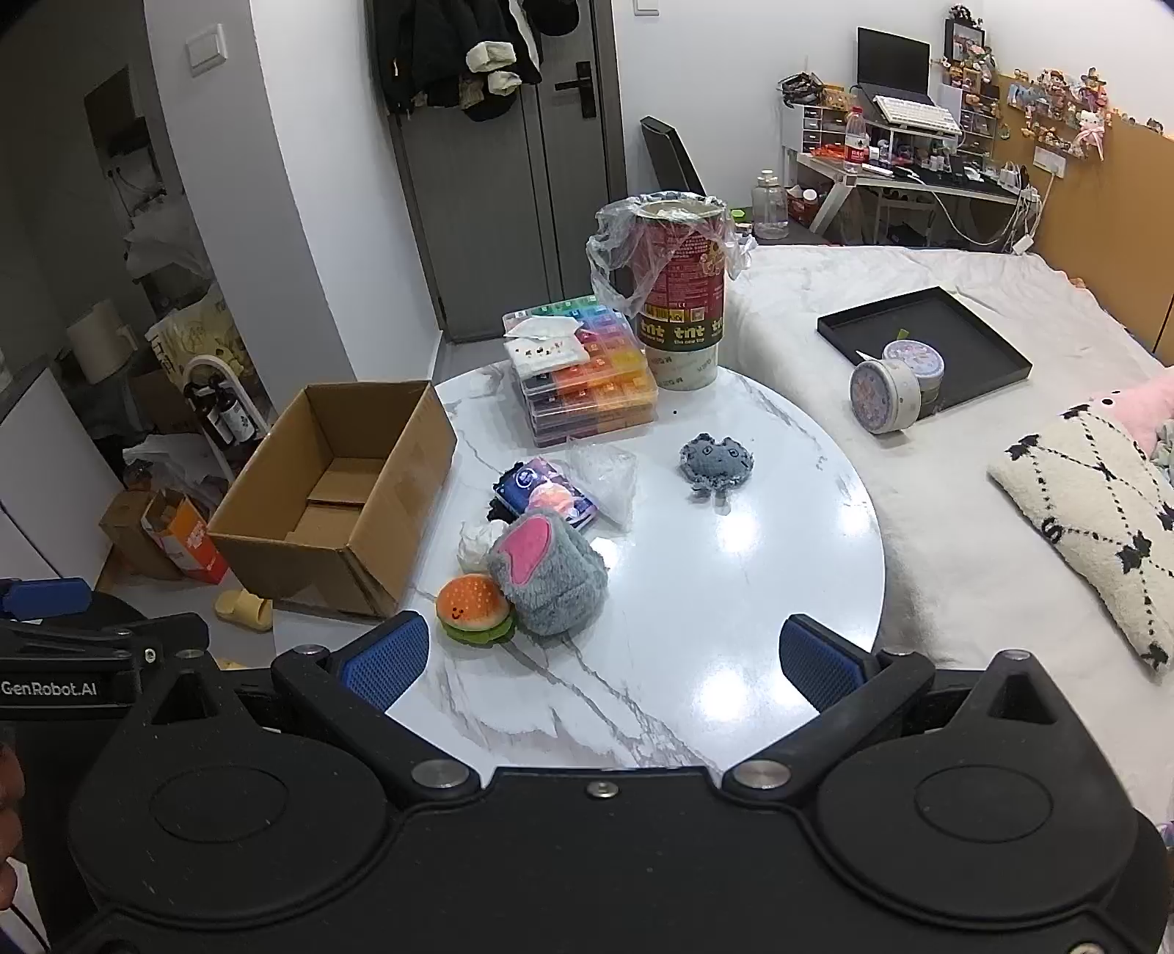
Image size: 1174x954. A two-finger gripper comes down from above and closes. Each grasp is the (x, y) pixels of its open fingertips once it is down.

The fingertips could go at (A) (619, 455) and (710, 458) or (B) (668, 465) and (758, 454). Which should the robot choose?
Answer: B

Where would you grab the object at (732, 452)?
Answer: [[671, 462], [763, 470]]

